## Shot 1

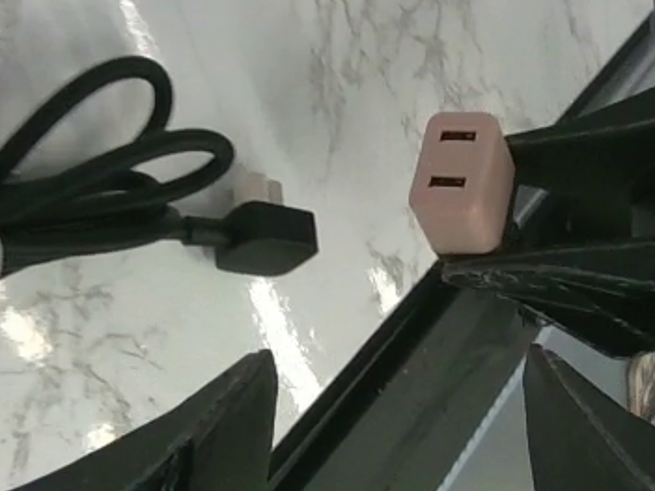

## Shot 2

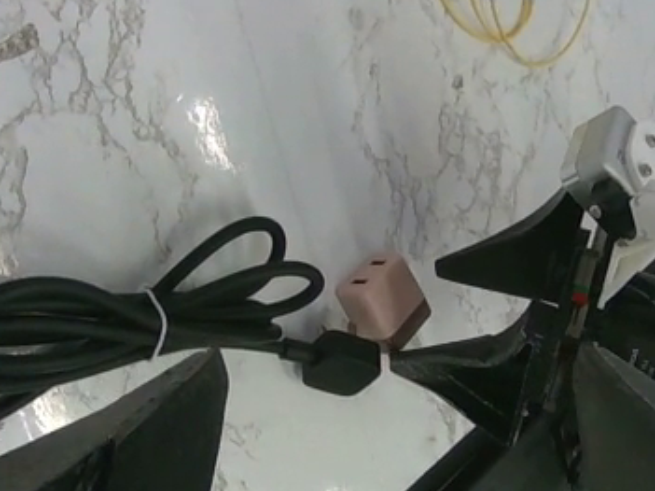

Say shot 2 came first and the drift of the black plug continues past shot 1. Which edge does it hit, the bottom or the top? the top
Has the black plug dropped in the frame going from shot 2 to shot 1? no
